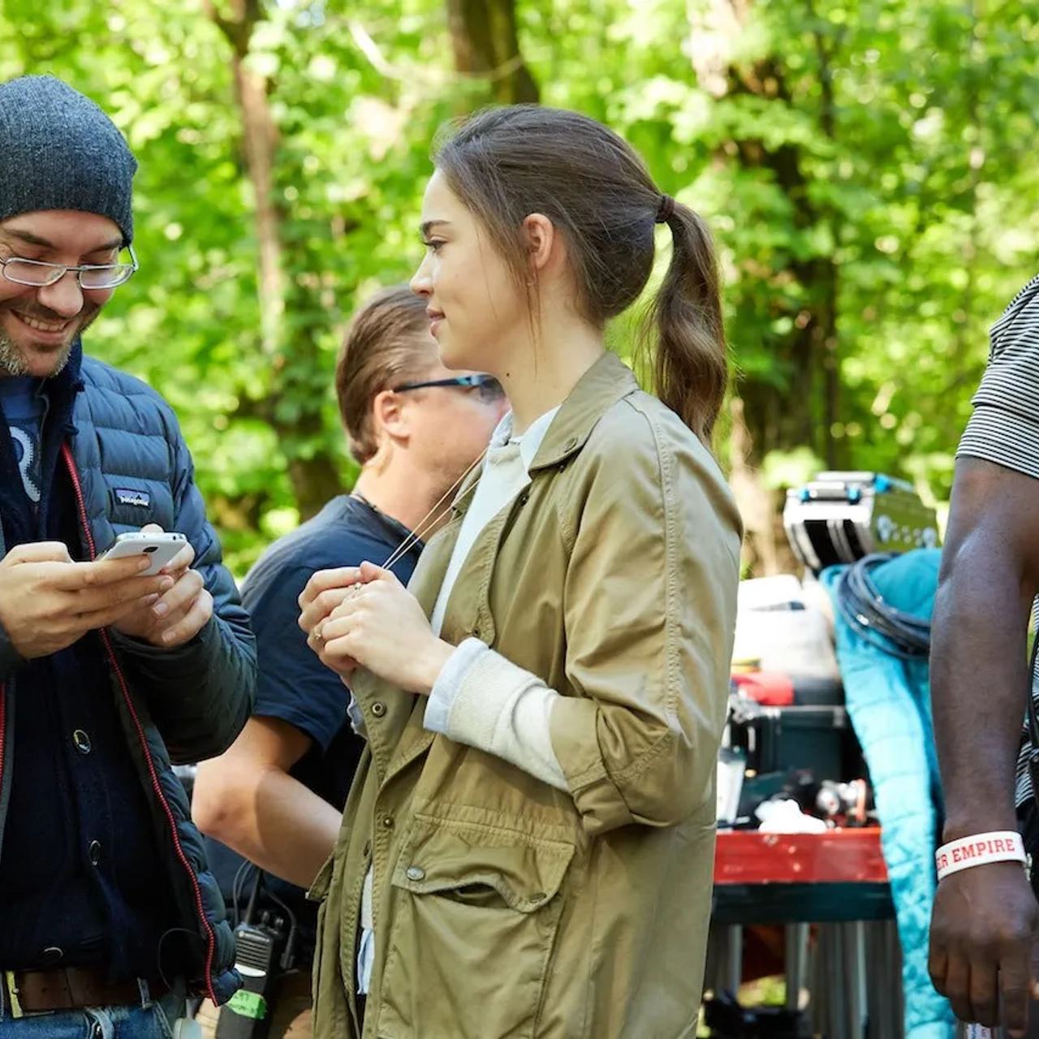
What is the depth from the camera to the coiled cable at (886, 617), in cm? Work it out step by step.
Edges: (866, 556), (918, 659)
Real span parallel to the image plane ≈ 28.6 cm
Span in pixels = √((918 − 866)² + (659 − 556)²) = 115 px
Focal length ≈ 3680 px
Distance = focal length × real span ÷ span in pixels = 3680 × 28.6 ÷ 115 = 915.2 cm
